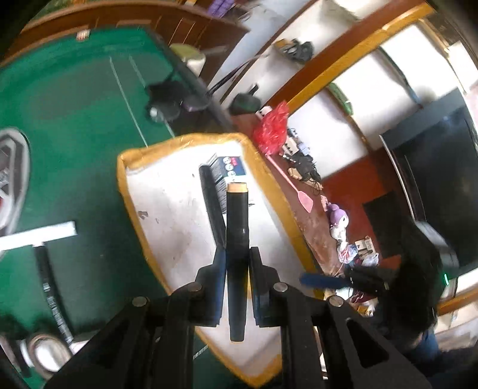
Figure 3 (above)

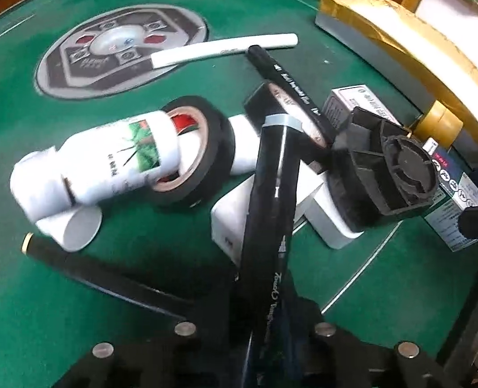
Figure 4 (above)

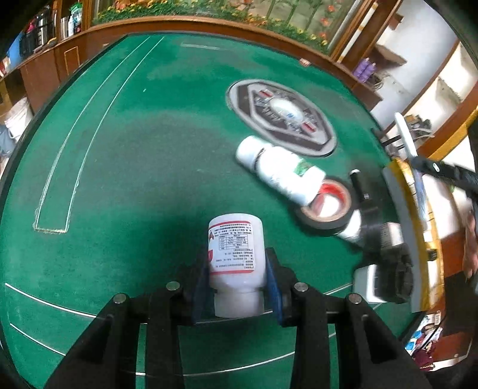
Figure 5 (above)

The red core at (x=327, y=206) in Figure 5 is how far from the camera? About 15.3 centimeters
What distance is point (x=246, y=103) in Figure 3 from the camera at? About 118.2 centimeters
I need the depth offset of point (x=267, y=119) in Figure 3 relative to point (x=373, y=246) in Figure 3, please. About -18.7 centimeters
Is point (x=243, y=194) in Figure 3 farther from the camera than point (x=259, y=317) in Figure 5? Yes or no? No
